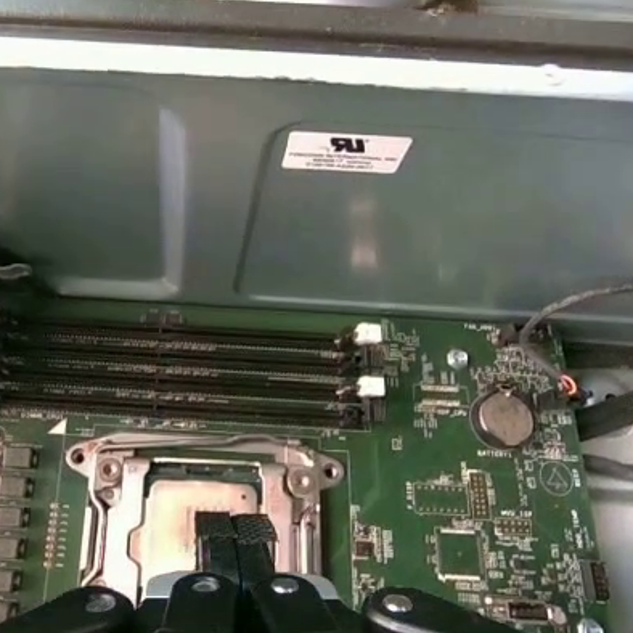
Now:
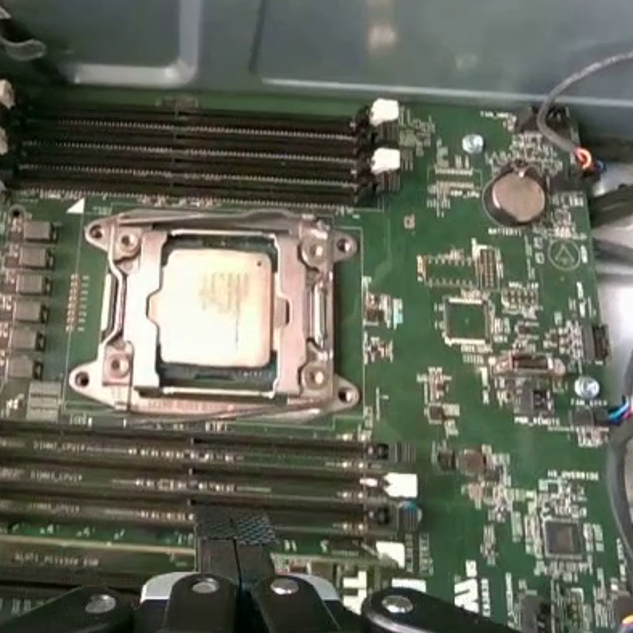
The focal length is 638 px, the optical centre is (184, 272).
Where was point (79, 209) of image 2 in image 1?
[61, 430]
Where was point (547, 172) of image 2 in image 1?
[533, 388]
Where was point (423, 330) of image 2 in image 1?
[415, 565]
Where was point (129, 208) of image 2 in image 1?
[112, 429]
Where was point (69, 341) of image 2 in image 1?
[47, 579]
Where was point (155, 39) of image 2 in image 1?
[139, 259]
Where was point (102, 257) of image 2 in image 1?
[82, 485]
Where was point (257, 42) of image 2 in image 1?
[240, 271]
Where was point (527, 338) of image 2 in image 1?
[524, 573]
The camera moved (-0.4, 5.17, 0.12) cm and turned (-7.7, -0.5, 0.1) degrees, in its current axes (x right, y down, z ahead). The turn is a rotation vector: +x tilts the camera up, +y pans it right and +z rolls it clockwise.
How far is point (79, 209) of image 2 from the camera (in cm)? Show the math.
Match in image 1: (61, 430)
Lens distortion: small
With the camera's turn undone = (61, 430) rotated by (7.7, 0.5, -0.1) degrees = (70, 341)
Disparity in y = 341 - 209 = 132 px
Pixels from centre = 341 - 272 = 69 px
Depth = (focal length × move down - pixels from centre × move ahead) / disparity = (638 × 5.17 - 69 × 0.12) / 132 = (3298.46 - 8.28) / 132 = 3290.18 / 132 = 24.9 cm
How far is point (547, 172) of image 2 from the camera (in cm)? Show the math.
Match in image 1: (533, 388)
Lens distortion: small
With the camera's turn undone = (533, 388) rotated by (7.7, 0.5, -0.1) degrees = (535, 301)
Disparity in y = 301 - 172 = 129 px
Pixels from centre = 301 - 272 = 29 px
Depth = (focal length × move down - pixels from centre × move ahead) / disparity = (638 × 5.17 - 29 × 0.12) / 129 = (3298.46 - 3.48) / 129 = 3294.98 / 129 = 25.5 cm
